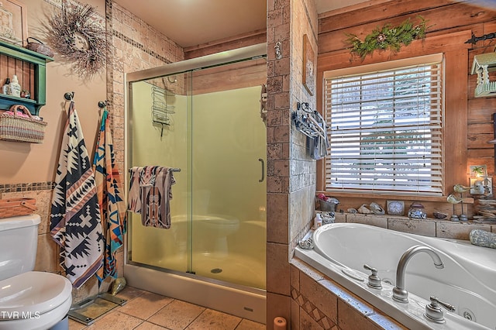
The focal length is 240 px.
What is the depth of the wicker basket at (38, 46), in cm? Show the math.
Opposite edges: (26, 41), (53, 52)
Actual span ≈ 20.8 cm
Span in pixels = √((53 - 26)² + (52 - 41)²) = 29 px
Depth = focal length · actual span / span in pixels = 240 · 20.8 / 29 = 172.1 cm
